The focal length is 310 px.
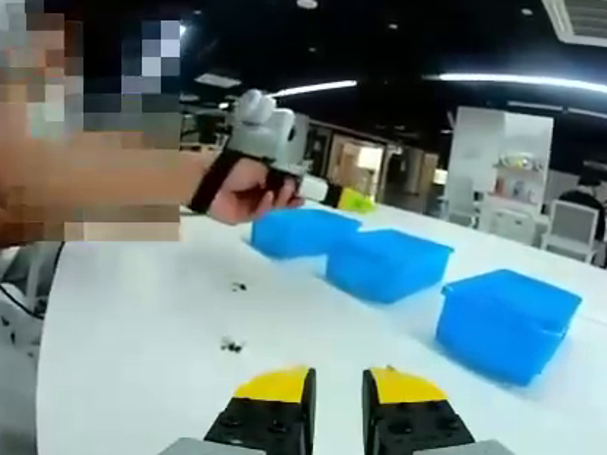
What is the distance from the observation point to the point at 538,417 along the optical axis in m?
0.142

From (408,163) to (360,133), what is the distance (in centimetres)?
93.9

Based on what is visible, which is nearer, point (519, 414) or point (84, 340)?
point (519, 414)

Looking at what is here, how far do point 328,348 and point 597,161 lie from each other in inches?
199.56

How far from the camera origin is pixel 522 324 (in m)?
0.186

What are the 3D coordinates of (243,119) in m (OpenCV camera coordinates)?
(-0.069, -0.120, 0.327)

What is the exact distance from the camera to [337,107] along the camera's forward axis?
4.636m

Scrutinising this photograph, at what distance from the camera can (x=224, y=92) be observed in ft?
15.595

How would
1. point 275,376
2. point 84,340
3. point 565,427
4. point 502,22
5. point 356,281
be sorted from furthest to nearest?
point 502,22 > point 356,281 > point 84,340 > point 565,427 > point 275,376

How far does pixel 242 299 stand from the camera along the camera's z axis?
0.309 meters

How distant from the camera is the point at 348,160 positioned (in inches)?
184.01

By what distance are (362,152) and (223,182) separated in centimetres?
452.2

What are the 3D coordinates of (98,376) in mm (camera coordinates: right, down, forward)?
(-140, 98, 155)

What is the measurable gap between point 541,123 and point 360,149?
2.737m

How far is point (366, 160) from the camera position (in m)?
4.589

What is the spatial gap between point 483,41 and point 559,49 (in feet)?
2.794

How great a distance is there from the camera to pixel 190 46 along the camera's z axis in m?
3.950

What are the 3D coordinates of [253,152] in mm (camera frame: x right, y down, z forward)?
(-56, -82, 332)

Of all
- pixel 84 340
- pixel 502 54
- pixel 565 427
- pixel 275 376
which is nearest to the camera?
pixel 275 376

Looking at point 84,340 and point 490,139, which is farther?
point 490,139

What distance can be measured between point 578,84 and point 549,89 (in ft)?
2.902

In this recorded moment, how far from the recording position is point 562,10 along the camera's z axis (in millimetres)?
1213

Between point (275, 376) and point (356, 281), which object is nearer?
point (275, 376)
